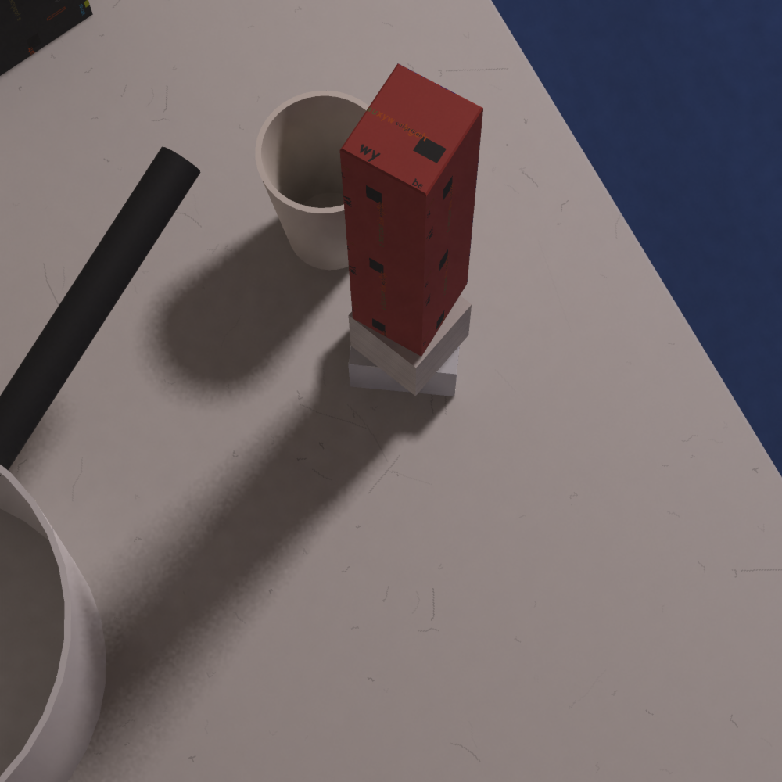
Report the depth value at pixel 11,671. (in meters) Just the number.
0.883
Report the depth value at the box at 410,206. (in meters) Just the number.
0.698
Report the depth value at the cup at 310,172. (in meters) Just the number.
0.944
Report the depth value at pixel 411,376. (in meters) Just the number.
0.871
Report the depth value at pixel 673,291. (in meters) Just the number.
1.515
Report the depth value at pixel 47,656. (in meters) Just the number.
0.885
I'd like the distance from the camera to pixel 148,506. (in meters) Just the number.
0.914
quick check: pixel 564,57 or pixel 77,339 closer to cam?
pixel 77,339
